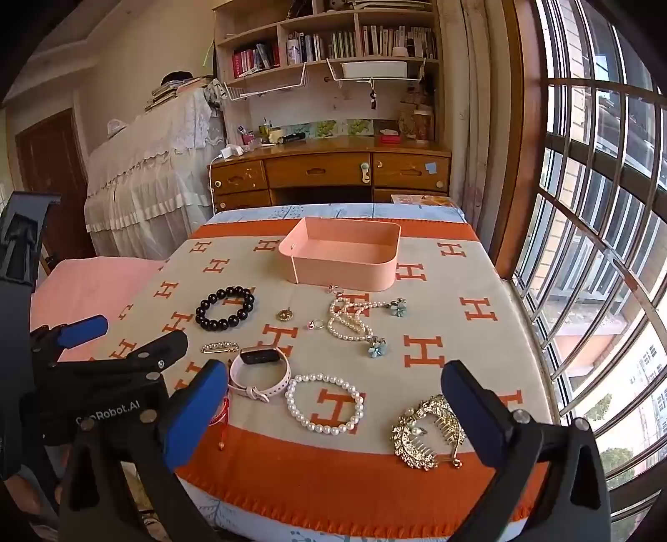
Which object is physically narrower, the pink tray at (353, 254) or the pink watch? the pink watch
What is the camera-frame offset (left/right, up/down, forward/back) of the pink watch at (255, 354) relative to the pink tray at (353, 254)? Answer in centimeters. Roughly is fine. 12 cm to the left, then 13 cm down, then 16 cm back
